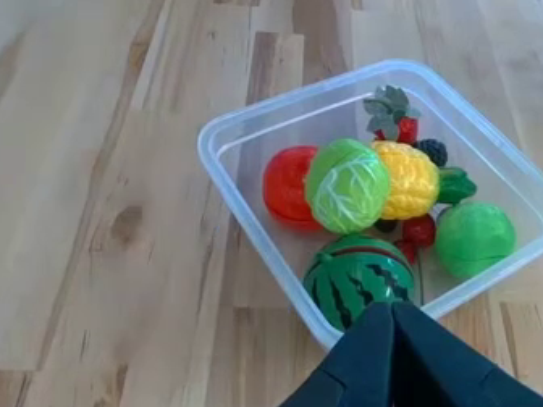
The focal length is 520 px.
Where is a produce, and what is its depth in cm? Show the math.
Position in the image: (474, 226)
Opposite edges: (438, 256), (505, 216)
Size in pixels = sqrt((505 - 438)^2 + (256 - 216)^2) = 78 px
Real size: about 4.8 cm
Distance from the camera = focal length * real size / size in pixels = 520 * 4.8 / 78 = 32.0 cm
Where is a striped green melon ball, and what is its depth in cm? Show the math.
Position in the image: (348, 176)
Opposite edges: (347, 139), (347, 233)
Size in pixels = 233 - 139 = 94 px
Real size: about 5.3 cm
Distance from the camera = focal length * real size / size in pixels = 520 * 5.3 / 94 = 29.3 cm
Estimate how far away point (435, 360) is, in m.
0.076
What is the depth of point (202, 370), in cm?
30.4
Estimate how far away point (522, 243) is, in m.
0.340
